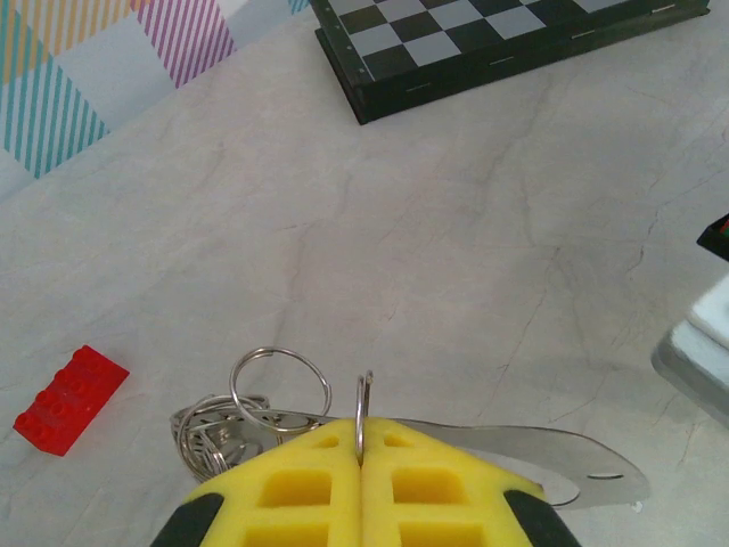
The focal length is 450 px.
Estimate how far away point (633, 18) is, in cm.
40.6
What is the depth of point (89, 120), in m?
0.460
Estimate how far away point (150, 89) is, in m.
0.487
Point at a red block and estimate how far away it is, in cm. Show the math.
Pixel: (62, 410)
Edges: (50, 383), (92, 418)
Size in pixels = sqrt((92 - 50)^2 + (418 - 383)^2) = 55 px
Real size ≈ 3.5 cm
Depth = focal length * real size / size in pixels = 450 * 3.5 / 55 = 28.6 cm
